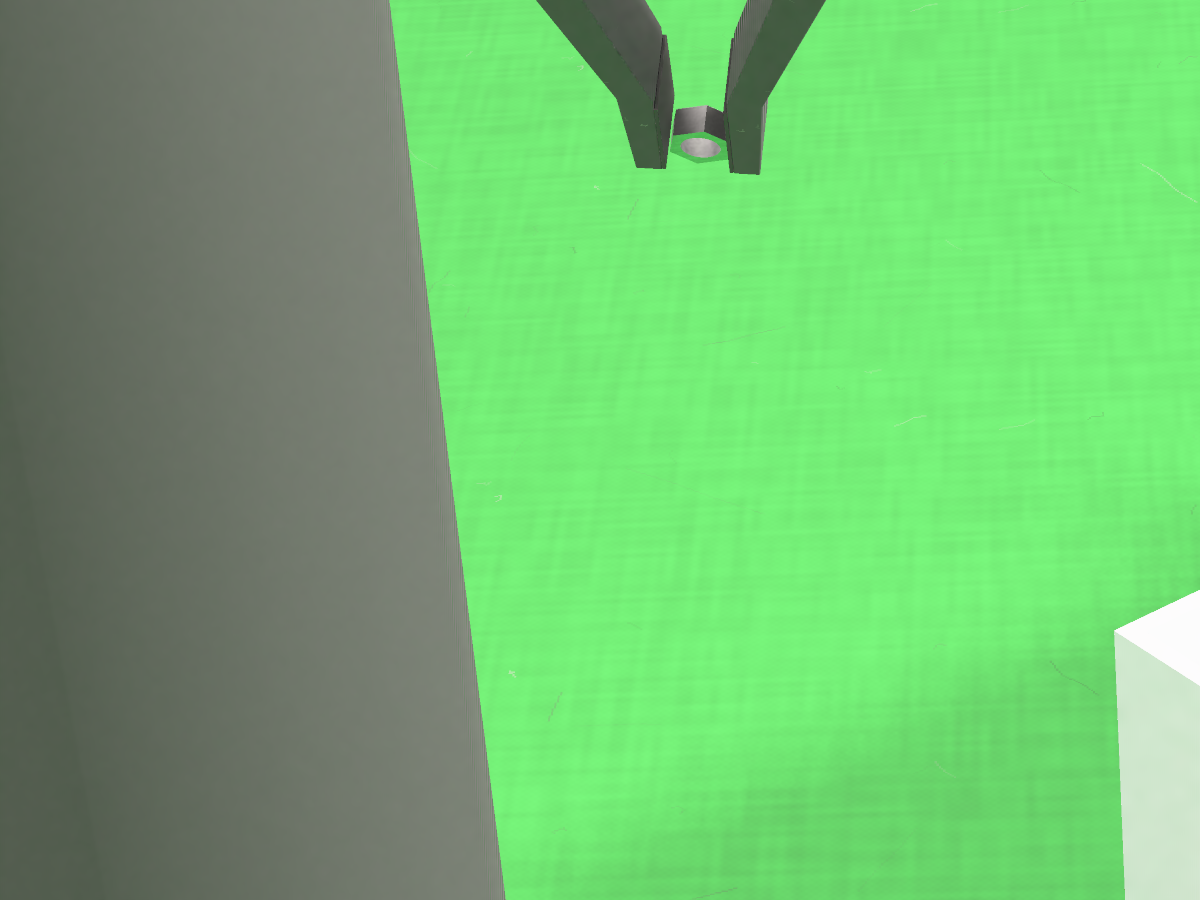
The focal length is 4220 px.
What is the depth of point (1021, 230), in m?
1.383
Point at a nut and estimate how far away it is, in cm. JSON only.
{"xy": [699, 134], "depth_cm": 91.0}
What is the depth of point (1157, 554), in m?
1.207
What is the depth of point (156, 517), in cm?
35.5
